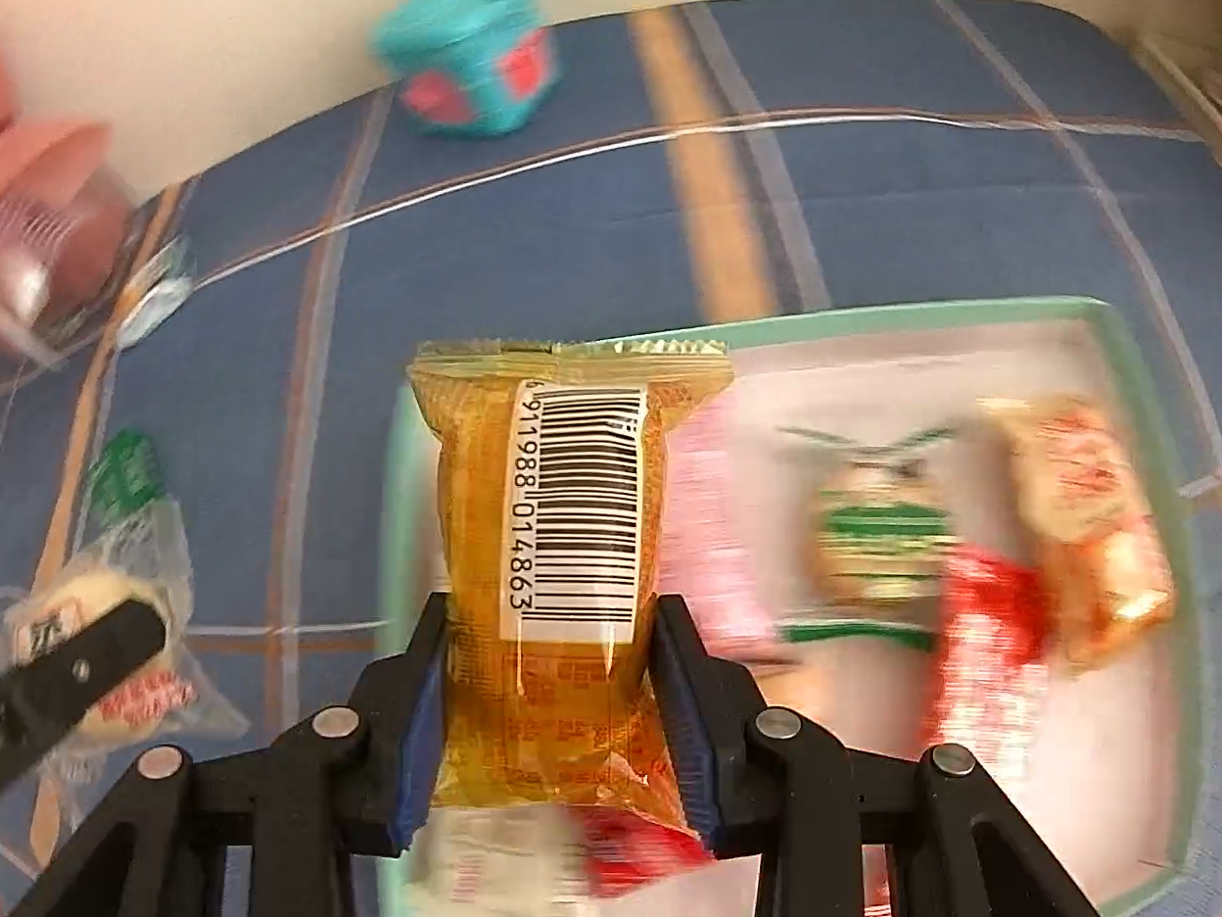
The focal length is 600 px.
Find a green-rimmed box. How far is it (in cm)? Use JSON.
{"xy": [931, 328], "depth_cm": 19.0}
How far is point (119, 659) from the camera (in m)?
0.128
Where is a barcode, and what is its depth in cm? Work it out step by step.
Position in the image: (573, 501)
Endpoints: (567, 642), (580, 386)
Span in the image = √((580 − 567)² + (642 − 386)²) = 256 px
Actual span ≈ 4.8 cm
Distance from the camera = focal length × actual span ÷ span in the image = 600 × 4.8 ÷ 256 = 11.2 cm
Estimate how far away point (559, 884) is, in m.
0.151
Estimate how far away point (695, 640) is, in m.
0.100
